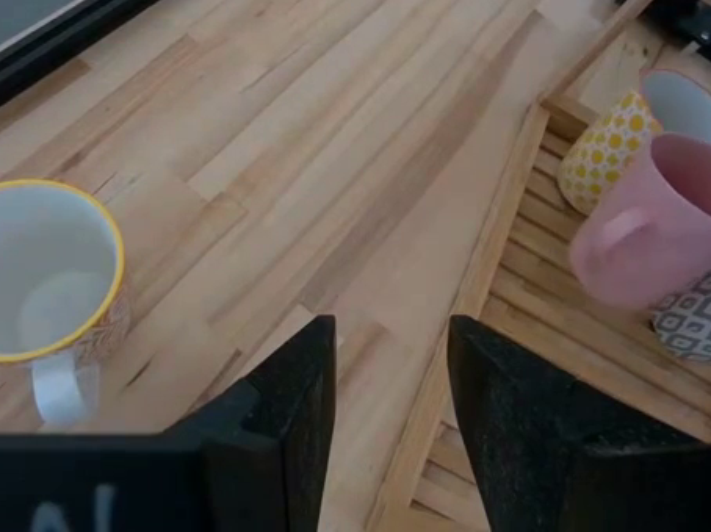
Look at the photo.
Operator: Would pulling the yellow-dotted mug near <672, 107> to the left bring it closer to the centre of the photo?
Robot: Yes.
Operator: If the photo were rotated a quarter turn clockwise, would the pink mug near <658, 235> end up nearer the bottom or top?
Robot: Bottom.
